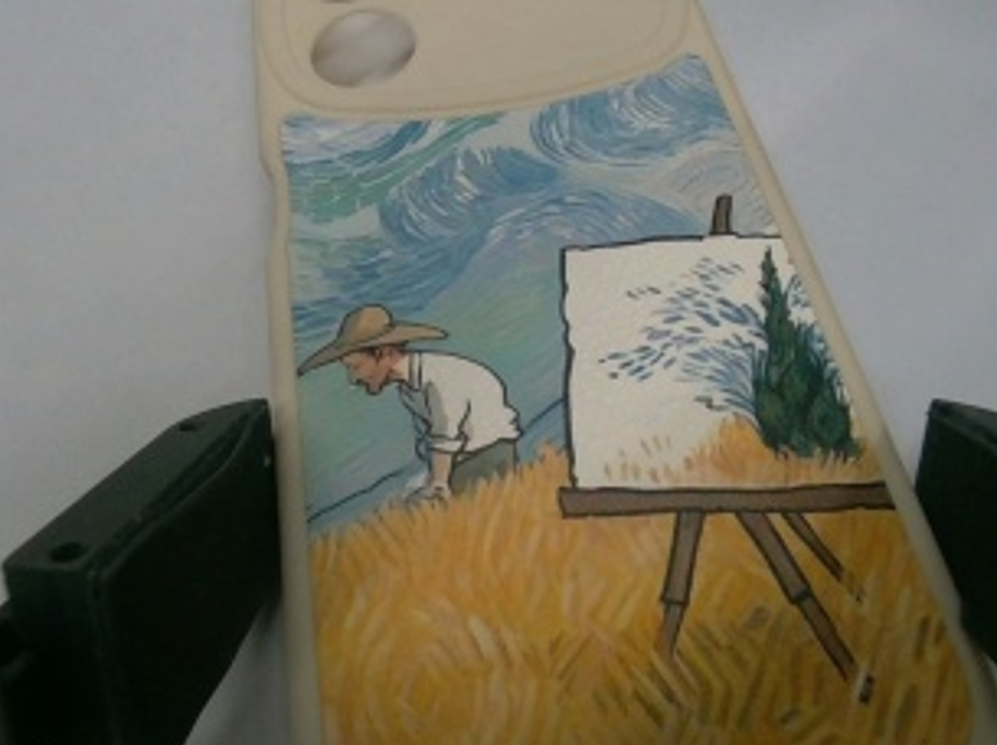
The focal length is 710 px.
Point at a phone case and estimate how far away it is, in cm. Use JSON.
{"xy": [619, 593], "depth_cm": 7.5}
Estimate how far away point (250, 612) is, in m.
0.079
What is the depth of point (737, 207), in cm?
10.0
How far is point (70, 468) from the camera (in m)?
0.105
